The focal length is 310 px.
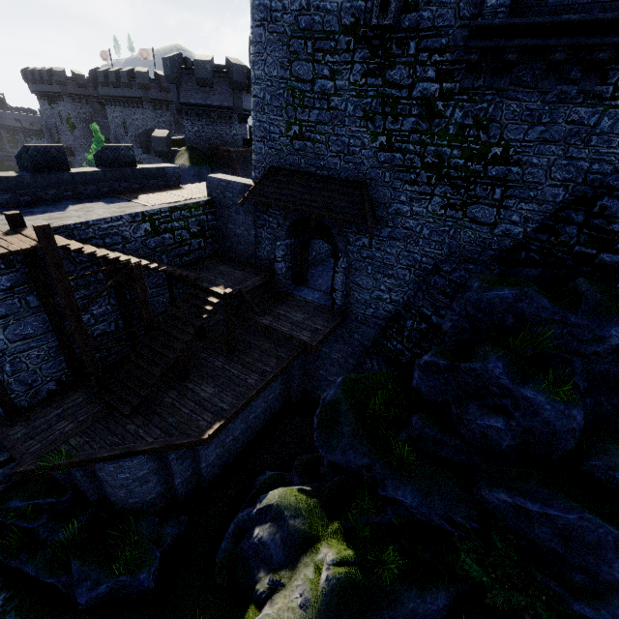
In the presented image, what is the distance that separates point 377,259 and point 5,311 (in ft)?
41.6

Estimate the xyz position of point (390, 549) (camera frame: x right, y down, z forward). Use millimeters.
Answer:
(2149, 6395, 8234)

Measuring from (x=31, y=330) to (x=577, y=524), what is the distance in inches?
639

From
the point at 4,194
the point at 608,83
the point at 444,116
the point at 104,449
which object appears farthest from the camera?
the point at 4,194

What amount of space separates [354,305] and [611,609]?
10700 millimetres

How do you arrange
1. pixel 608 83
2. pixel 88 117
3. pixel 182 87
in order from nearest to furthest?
pixel 608 83 < pixel 182 87 < pixel 88 117

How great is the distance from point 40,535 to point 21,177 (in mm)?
12705

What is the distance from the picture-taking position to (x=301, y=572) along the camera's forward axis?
29.8ft

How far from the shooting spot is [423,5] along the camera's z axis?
28.1ft

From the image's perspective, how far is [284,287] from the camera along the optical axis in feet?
51.4

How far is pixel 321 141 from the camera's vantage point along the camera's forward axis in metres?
11.6

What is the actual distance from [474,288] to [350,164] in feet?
20.4

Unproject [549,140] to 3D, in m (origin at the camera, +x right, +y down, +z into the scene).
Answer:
(6.49, -4.56, 8.36)

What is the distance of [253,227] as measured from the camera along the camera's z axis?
48.5 ft

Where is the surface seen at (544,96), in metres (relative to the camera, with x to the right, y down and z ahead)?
(6.12, -5.57, 8.08)

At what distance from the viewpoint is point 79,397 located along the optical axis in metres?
11.7

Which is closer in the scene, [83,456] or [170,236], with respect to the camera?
[83,456]

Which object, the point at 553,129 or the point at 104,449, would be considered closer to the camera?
the point at 553,129

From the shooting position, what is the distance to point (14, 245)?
8172 millimetres

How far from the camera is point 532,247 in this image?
9.40m

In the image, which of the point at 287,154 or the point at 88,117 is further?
the point at 88,117

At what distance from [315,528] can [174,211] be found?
13.3 metres

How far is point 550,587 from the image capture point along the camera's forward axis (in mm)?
7156
